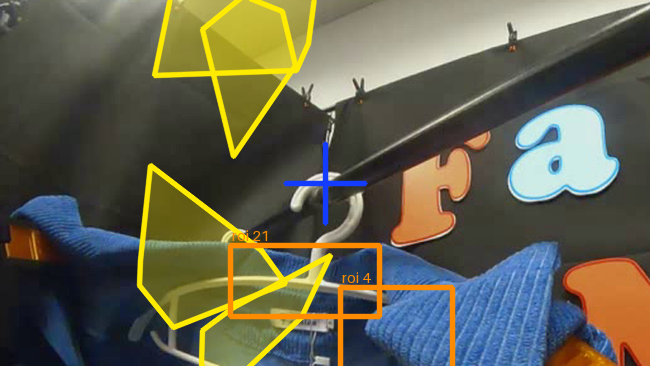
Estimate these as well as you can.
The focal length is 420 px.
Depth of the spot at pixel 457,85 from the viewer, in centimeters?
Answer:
96.4 cm.
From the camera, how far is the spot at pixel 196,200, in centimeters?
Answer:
103.6 cm.
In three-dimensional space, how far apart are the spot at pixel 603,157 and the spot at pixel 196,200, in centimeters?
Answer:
95.2 cm.
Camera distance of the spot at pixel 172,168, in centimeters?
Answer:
102.2 cm.
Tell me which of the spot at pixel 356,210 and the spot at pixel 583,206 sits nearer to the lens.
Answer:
The spot at pixel 356,210.
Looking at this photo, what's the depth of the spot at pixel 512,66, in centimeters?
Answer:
86.6 cm.
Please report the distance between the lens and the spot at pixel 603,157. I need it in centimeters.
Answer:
58.6 cm.
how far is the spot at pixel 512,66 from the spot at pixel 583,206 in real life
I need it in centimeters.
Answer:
47.4 cm.
